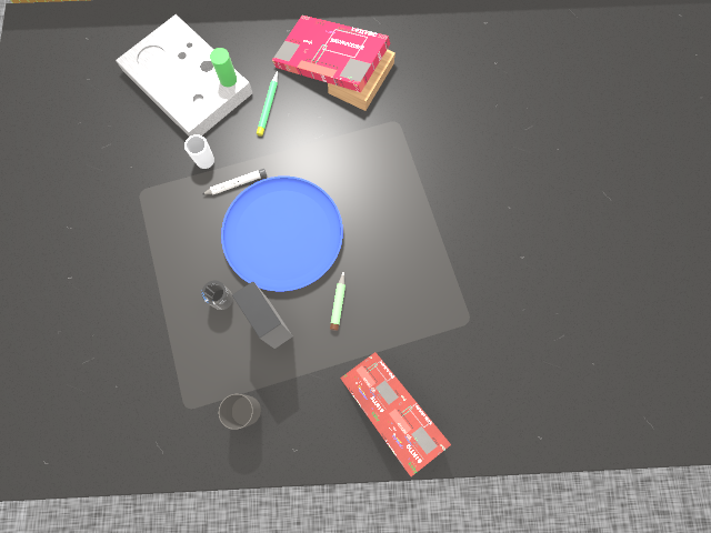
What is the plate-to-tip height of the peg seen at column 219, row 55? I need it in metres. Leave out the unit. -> 0.062
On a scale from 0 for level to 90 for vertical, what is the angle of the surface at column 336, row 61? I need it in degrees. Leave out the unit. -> 15
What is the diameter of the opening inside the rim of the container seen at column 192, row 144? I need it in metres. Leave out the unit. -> 0.030
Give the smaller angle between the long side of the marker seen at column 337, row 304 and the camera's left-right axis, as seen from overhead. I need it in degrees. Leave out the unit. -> 81
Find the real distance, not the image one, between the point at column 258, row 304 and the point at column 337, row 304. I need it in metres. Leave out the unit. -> 0.159
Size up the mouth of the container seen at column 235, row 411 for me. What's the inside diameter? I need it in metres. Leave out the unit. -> 0.045
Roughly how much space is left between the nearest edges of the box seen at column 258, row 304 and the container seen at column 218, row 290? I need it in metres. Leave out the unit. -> 0.033
